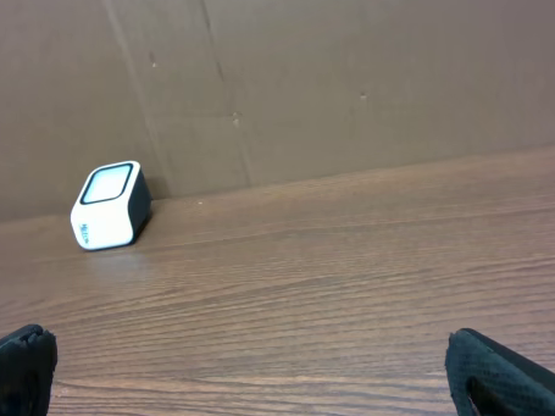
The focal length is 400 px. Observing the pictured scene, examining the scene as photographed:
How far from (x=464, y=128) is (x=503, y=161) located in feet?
0.222

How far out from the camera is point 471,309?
0.331 meters

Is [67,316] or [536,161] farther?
[536,161]

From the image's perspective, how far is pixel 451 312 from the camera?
1.090 ft

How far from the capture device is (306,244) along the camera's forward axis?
0.465 metres

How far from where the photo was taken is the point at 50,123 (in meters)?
0.658

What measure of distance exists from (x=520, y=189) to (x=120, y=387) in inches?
18.71

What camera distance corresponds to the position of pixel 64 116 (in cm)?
64.8

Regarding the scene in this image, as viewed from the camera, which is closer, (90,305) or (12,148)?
(90,305)

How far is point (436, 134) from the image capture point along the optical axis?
1.884ft

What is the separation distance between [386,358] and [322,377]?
1.99 inches

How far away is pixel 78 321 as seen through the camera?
42.3 centimetres

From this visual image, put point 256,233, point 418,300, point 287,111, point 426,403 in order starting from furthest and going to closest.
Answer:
point 287,111, point 256,233, point 418,300, point 426,403

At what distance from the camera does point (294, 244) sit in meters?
0.470

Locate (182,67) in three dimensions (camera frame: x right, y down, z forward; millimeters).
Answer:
(-142, -209, 578)

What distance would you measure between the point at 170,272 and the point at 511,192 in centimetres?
41.7

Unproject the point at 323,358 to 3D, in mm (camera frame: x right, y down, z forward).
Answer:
(36, 119, 317)

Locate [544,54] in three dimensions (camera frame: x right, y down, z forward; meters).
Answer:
(0.335, -0.193, 0.506)

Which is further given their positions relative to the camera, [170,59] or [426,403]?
[170,59]

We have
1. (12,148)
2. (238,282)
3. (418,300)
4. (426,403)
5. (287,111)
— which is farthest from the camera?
(12,148)

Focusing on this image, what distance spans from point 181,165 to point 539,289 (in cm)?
51.7

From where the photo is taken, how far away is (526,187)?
478 millimetres

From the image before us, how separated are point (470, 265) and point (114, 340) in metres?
0.350
